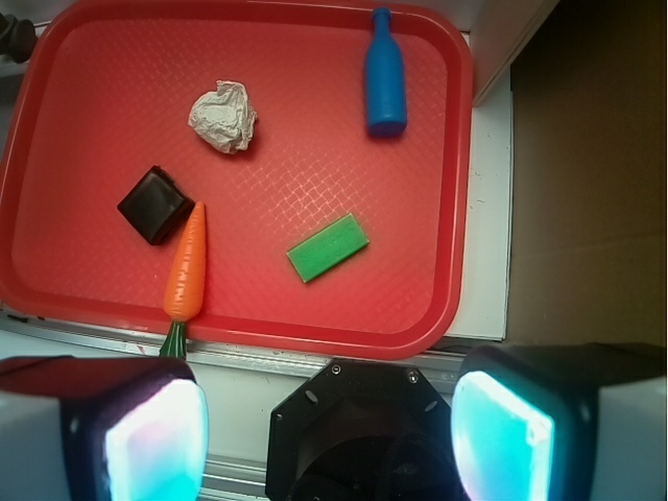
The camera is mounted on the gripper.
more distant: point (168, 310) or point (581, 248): point (168, 310)
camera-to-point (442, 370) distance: 274 millimetres
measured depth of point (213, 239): 288 millimetres
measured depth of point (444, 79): 295 millimetres
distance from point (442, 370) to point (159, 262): 250 millimetres
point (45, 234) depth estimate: 293 millimetres
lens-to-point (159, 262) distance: 287 millimetres
